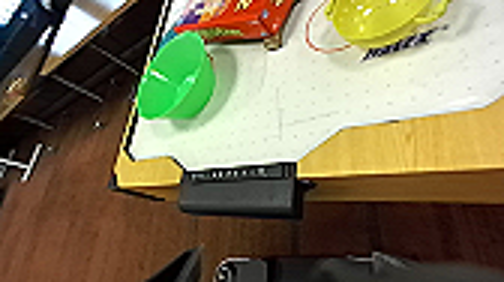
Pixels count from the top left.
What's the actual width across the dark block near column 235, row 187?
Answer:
7.2 centimetres.
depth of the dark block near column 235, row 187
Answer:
42.2 centimetres.
